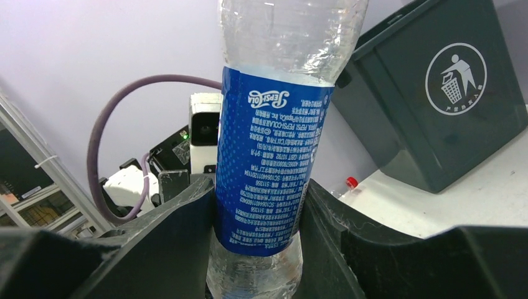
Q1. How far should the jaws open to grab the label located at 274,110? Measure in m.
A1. 0.039

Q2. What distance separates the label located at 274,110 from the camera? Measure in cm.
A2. 9.5

